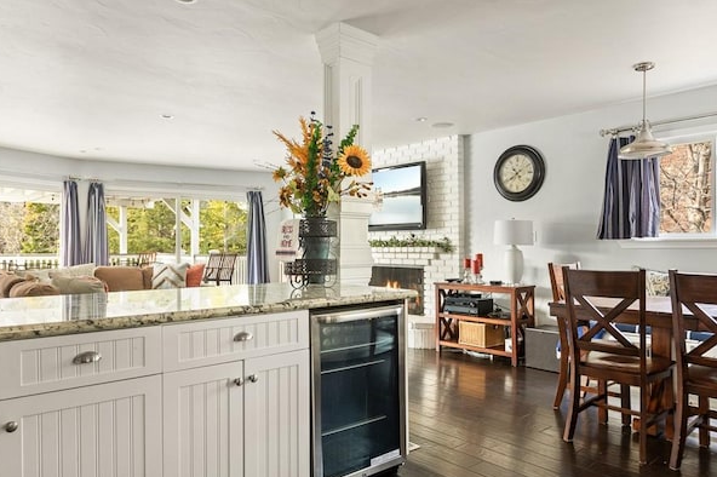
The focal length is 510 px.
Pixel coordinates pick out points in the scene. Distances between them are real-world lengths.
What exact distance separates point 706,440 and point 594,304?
91cm

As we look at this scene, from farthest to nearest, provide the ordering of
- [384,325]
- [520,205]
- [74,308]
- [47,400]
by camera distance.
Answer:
1. [520,205]
2. [384,325]
3. [74,308]
4. [47,400]

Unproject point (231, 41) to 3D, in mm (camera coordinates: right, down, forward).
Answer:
(-804, -1249, 3252)

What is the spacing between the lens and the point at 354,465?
7.61 feet

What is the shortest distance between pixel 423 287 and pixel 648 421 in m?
3.74

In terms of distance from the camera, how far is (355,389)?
2359 mm

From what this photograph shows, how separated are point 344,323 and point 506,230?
10.8 ft

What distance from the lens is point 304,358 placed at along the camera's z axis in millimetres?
2127

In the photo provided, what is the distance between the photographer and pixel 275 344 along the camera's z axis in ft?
6.67

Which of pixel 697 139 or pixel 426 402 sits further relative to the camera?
pixel 697 139

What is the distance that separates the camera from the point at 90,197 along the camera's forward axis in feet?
25.9

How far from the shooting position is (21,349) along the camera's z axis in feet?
4.77

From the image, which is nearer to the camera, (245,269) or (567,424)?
(567,424)

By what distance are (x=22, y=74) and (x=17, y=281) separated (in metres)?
1.71

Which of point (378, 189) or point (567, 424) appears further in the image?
point (378, 189)

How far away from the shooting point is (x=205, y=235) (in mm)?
9268

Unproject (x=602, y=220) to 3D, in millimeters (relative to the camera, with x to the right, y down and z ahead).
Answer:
(2267, -163, 4823)

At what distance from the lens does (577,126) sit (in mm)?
5195

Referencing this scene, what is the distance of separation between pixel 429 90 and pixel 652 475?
3.15 m

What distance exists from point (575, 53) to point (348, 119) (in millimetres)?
1753

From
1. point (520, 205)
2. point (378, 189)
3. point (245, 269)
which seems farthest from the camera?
point (245, 269)

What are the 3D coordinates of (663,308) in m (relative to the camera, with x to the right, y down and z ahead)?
(1.78, 0.41, 3.05)

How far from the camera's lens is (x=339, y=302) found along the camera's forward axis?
222 cm
